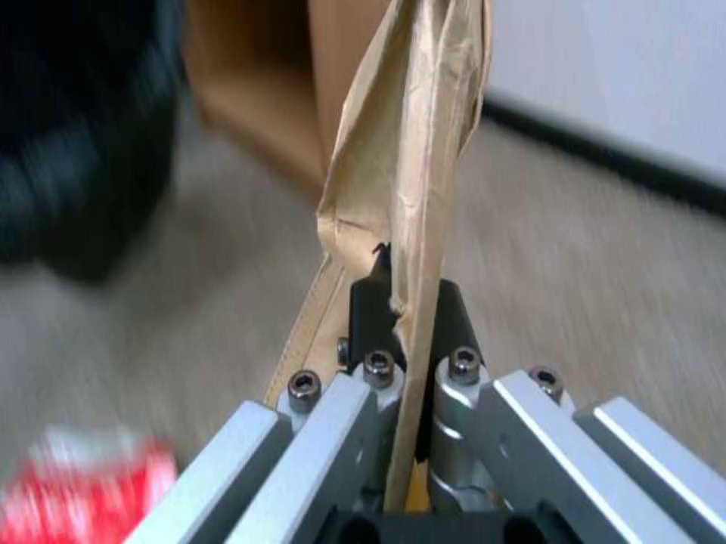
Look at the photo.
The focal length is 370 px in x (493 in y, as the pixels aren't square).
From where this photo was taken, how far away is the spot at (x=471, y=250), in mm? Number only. 529
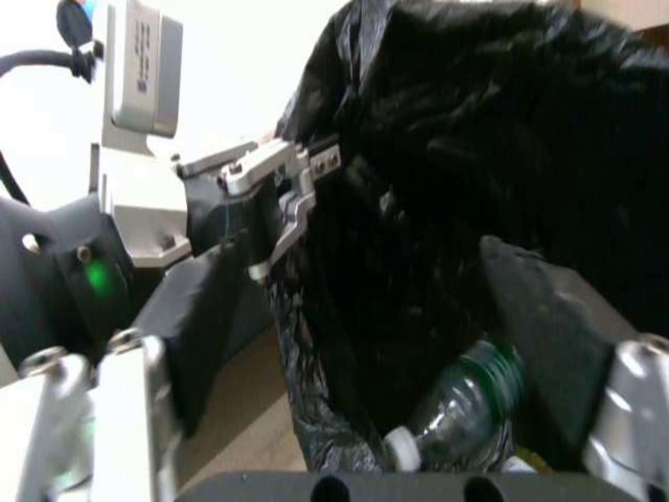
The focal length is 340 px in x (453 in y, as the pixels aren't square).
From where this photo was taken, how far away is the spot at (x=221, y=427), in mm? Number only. 671
